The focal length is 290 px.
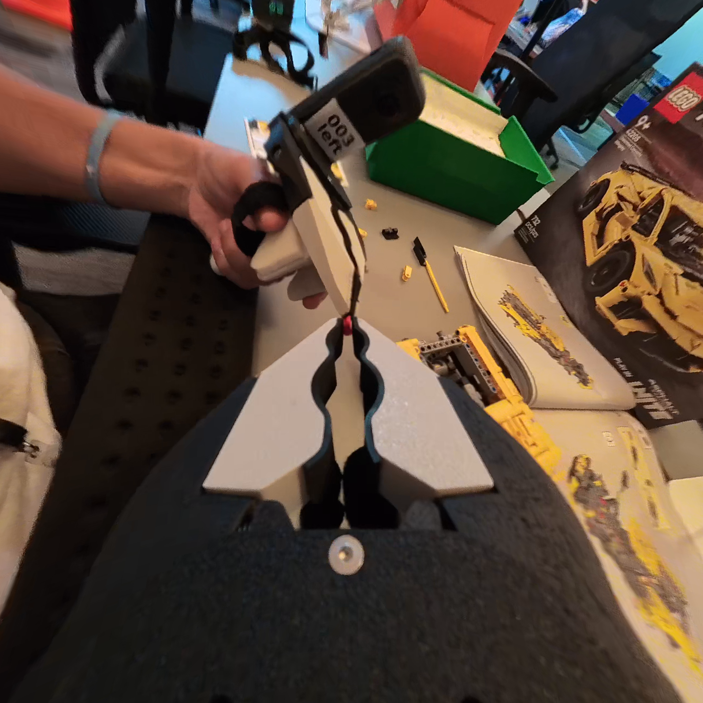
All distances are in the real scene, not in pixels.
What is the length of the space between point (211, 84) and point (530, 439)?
1.12m

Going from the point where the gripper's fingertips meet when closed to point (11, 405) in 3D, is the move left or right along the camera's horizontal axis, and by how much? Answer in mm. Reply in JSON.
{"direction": "left", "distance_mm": 192}

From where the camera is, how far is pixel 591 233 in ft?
1.47

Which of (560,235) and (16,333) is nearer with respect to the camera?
(16,333)

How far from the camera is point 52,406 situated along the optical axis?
209mm

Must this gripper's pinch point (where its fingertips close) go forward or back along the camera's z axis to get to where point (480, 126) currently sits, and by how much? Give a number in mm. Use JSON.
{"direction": "forward", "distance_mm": 418}

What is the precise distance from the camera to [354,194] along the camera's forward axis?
0.43m

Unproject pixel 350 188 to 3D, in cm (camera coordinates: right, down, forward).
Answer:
(-0.1, -24.1, 43.5)

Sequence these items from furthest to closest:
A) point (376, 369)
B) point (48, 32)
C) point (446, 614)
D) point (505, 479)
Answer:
point (48, 32), point (376, 369), point (505, 479), point (446, 614)

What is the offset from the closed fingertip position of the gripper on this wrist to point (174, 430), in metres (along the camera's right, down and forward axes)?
(-0.114, 0.066, 0.039)

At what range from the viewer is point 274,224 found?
0.18m

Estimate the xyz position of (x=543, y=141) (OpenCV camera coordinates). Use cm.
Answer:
(65.7, -72.1, 101.0)

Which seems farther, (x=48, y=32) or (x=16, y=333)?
(x=48, y=32)

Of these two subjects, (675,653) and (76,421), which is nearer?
(76,421)

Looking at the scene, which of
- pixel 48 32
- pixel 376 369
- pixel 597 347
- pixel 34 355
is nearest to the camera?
pixel 376 369

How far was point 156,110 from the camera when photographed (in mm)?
745

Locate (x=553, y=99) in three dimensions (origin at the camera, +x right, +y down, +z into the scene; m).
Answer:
(0.584, -0.727, 0.852)

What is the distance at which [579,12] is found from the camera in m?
2.41

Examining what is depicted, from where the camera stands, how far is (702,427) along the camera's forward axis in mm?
492

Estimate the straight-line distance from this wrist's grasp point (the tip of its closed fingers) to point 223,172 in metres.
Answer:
0.16

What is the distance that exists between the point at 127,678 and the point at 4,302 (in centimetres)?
24.6

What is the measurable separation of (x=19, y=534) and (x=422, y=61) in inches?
43.93

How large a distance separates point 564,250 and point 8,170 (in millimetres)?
666

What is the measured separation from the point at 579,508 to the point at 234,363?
35.8 centimetres

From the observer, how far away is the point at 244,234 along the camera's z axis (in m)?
0.19

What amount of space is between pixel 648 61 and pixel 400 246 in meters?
3.31

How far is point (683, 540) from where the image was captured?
12.87 inches
